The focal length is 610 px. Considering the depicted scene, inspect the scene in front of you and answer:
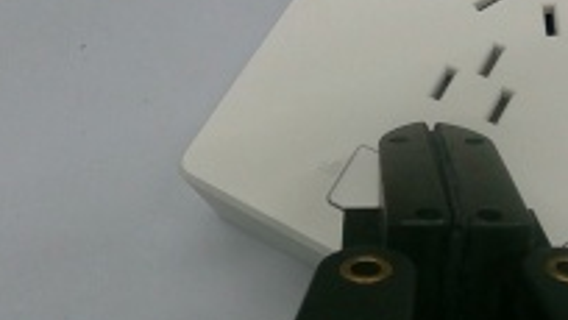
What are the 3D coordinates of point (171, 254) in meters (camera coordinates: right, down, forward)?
(-0.027, 0.023, 0.154)

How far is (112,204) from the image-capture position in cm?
16.5

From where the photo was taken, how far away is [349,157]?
125mm

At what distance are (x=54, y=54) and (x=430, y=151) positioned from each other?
0.13m

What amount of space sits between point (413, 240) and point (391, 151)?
0.02m

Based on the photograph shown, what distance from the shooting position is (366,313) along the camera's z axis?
6.7cm

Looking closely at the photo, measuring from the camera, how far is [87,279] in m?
0.16

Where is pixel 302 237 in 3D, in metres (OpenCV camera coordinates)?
(0.004, 0.016, 0.121)

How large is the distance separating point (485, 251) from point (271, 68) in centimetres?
7.6

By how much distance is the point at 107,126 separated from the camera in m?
0.18

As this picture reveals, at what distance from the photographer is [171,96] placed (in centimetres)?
17.5

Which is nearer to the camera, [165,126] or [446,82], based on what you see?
[446,82]

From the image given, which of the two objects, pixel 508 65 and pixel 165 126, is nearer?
pixel 508 65

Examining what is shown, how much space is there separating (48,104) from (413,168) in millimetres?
126

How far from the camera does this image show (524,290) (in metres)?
0.07

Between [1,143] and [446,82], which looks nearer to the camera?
[446,82]

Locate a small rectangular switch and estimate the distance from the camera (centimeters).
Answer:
(357, 176), 12.2 centimeters

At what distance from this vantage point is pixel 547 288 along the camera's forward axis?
6.8cm
